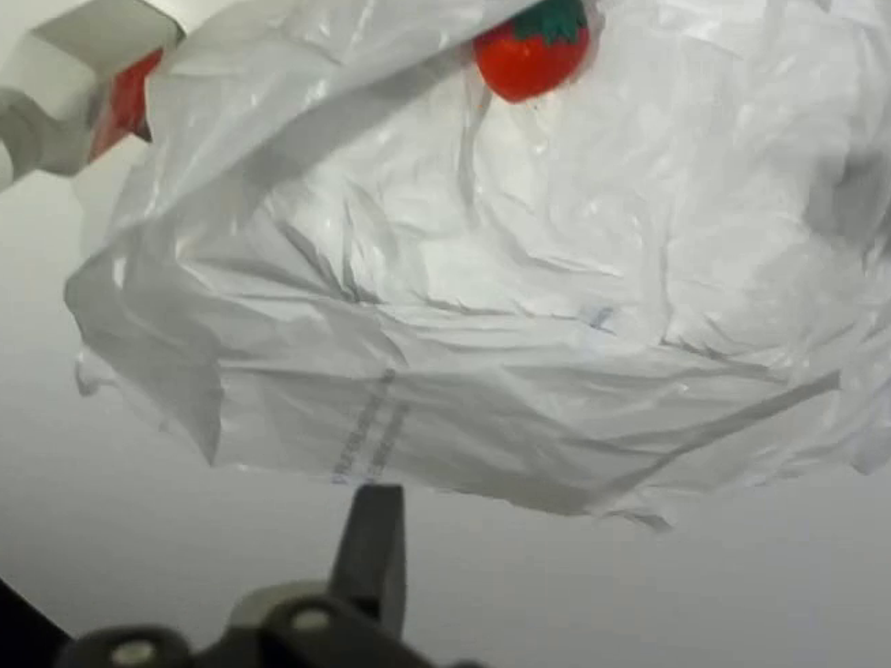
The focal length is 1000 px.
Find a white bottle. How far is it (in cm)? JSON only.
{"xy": [55, 113], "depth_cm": 37.8}
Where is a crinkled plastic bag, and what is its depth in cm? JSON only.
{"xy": [575, 300], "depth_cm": 46.2}
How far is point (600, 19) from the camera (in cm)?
38.6
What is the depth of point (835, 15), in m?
0.356
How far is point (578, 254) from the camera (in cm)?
44.9
